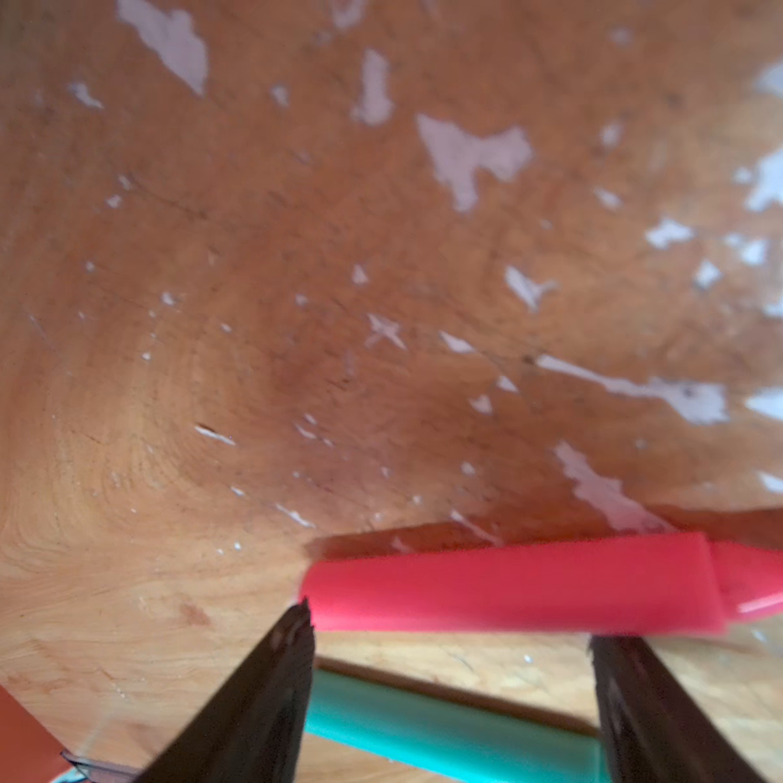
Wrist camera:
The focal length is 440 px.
Suppose a robot drags the pink-red pen located at (517, 596) a little to the left. Relative to the image, is that toward the centre or away from the centre?
Answer:
toward the centre
In top-left-origin pixel coordinates, is the y of the pink-red pen located at (517, 596) minus the y of the green pen located at (448, 736) negative or positive?
Answer:
negative
